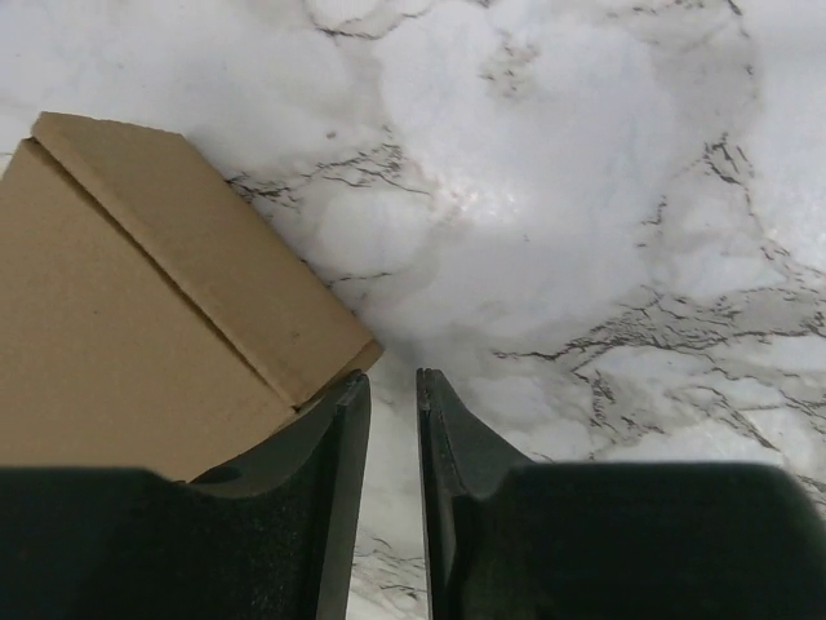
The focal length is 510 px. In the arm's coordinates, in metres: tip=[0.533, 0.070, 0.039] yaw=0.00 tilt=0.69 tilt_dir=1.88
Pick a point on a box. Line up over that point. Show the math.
Box: at (168, 335)
Spot straight below the gripper: (407, 362)
Offset right in the image ≈ -0.044 m
Offset up in the image ≈ 0.020 m
Image right, in the arm's axes = (cos(yaw), sin(yaw)) = (cos(0.00), sin(0.00)) = (1.000, 0.000)
Image up, in the arm's axes = (-sin(yaw), cos(yaw)) = (0.000, 1.000)
Move = offset right × image right + offset up × image up = -0.044 × (1.000, 0.000) + 0.020 × (0.000, 1.000) = (-0.044, 0.020) m
New position = tip + move = (0.533, 0.070) + (-0.044, 0.020) = (0.489, 0.090) m
Distance to move = √((-0.044)² + 0.020²) = 0.048 m
Lined up already (within 0.02 m)? 0.048 ≥ 0.02, so no
